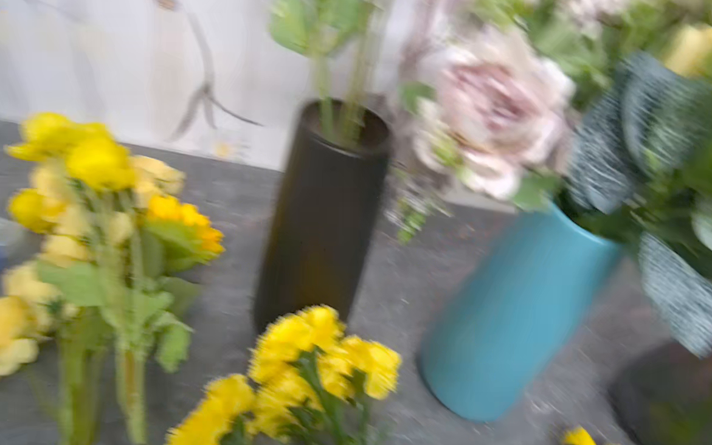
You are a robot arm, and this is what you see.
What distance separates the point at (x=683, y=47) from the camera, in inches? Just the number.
8.9
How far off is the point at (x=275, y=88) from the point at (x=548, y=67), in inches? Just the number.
16.4
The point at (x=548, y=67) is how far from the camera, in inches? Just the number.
6.8
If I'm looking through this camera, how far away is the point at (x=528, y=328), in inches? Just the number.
11.9
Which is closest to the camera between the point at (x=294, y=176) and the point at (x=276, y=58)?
point at (x=294, y=176)
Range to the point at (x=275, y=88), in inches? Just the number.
21.0
